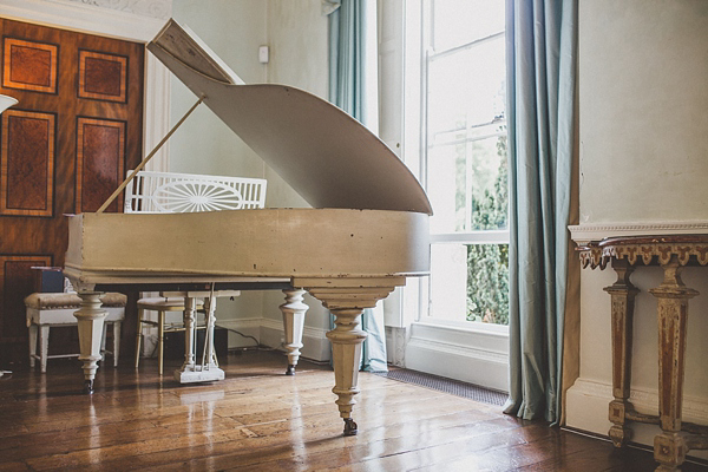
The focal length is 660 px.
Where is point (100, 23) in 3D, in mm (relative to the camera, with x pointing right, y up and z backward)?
(-1796, 1511, -4648)

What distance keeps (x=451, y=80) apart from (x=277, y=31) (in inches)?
73.9

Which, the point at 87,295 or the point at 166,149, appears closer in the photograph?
the point at 87,295

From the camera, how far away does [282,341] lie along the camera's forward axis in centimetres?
491

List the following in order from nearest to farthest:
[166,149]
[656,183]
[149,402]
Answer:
[656,183], [149,402], [166,149]

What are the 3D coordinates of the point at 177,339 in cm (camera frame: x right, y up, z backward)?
(-122, -71, -453)

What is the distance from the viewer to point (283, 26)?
5242mm

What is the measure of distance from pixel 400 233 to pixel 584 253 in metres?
0.73

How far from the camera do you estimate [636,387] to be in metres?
2.56

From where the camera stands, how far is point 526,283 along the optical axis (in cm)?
294

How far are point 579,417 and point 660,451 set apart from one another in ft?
1.92

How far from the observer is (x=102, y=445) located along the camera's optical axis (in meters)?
2.50

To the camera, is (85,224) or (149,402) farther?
(149,402)

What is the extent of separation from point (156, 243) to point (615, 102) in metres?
1.89

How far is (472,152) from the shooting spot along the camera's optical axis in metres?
3.89

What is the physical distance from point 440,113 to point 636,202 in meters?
1.78

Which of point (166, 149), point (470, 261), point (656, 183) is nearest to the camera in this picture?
point (656, 183)

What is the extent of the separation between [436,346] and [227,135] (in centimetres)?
246

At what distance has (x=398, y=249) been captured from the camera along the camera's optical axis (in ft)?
7.40

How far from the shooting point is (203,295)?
11.7ft

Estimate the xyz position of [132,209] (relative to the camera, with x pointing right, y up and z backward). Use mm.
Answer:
(-1519, 182, -4496)

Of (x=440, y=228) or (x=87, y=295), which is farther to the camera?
(x=440, y=228)

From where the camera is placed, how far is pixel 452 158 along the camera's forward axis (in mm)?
4039
